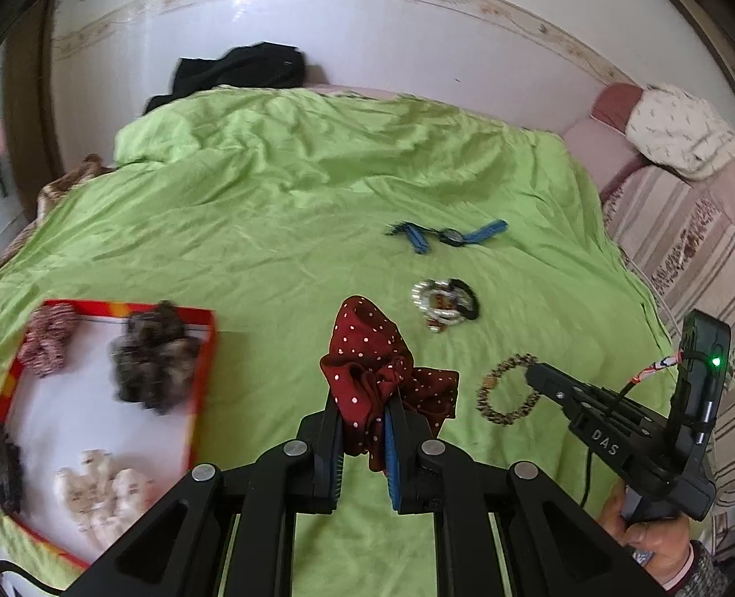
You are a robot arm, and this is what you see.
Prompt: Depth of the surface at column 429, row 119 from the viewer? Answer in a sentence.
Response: I'd estimate 50.8 centimetres.

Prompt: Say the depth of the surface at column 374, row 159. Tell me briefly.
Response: 50.0 centimetres or so.

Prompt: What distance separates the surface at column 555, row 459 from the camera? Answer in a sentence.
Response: That's 22.8 centimetres.

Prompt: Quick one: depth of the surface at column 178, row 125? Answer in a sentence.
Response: The surface at column 178, row 125 sits about 44.8 centimetres away.

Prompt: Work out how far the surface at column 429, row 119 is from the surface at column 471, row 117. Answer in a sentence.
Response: They're about 11.1 centimetres apart.

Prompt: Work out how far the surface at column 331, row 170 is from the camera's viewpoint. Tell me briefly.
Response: Roughly 50.8 centimetres from the viewpoint.

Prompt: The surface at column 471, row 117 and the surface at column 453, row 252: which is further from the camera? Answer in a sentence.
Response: The surface at column 471, row 117 is more distant.

